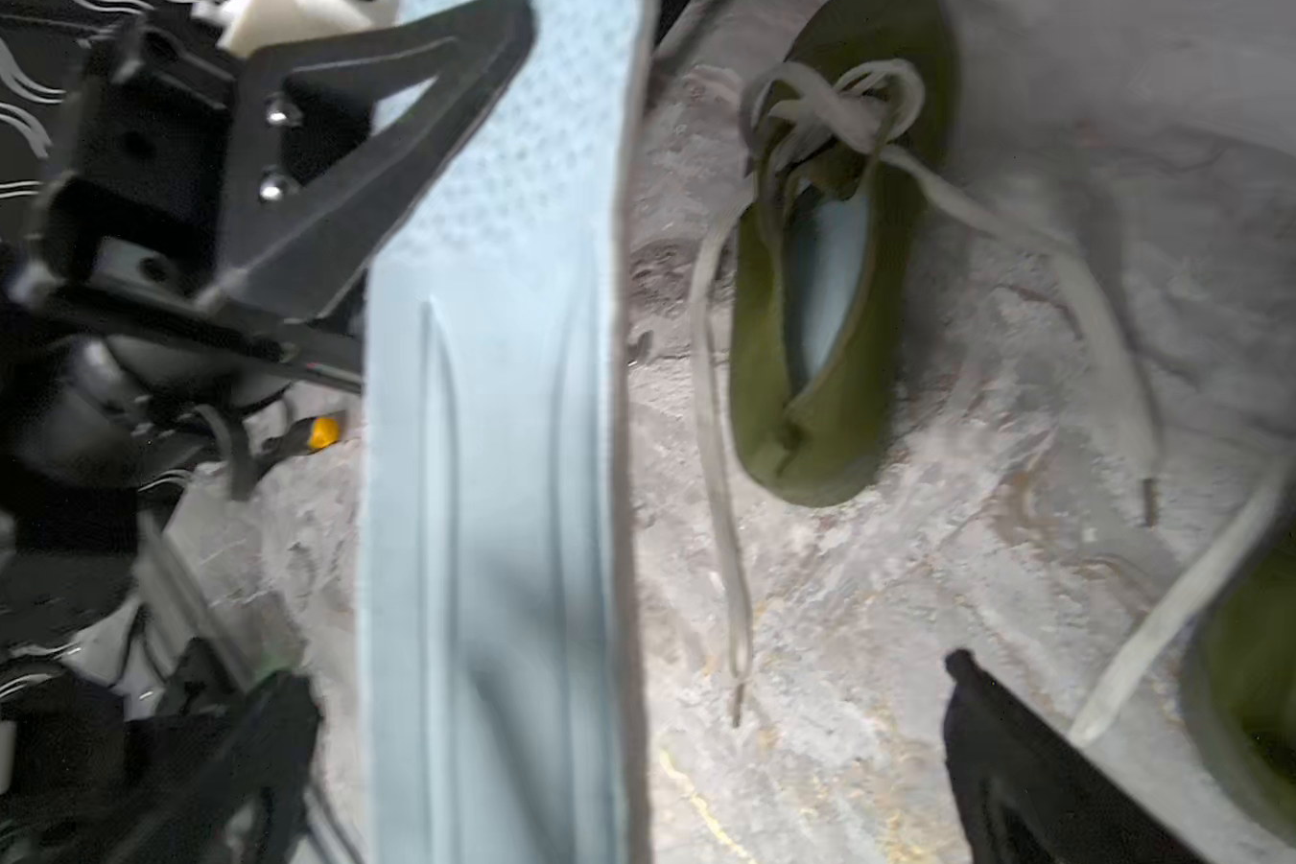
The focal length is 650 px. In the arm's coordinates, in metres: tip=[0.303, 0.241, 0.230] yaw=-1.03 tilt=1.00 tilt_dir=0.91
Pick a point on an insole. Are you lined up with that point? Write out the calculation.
Insole: pixel (522, 421)
Where the gripper would land, going straight down: (895, 685)
Error right in the picture ≈ -0.017 m
Error up in the picture ≈ 0.042 m
Picture right, in the arm's axes = (cos(yaw), sin(yaw)) = (cos(-1.03), sin(-1.03)) = (0.515, -0.857)
Picture up, in the arm's axes = (-sin(yaw), cos(yaw)) = (0.857, 0.515)
Move = error right × picture right + error up × picture up = -0.017 × (0.515, -0.857) + 0.042 × (0.857, 0.515) = (0.027, 0.036) m
New position = tip + move = (0.303, 0.241) + (0.027, 0.036) = (0.330, 0.277) m
Length of the move = √(0.027² + 0.036²) = 0.045 m
Lined up (within 0.02 m)? 0.045 ≥ 0.02, so no
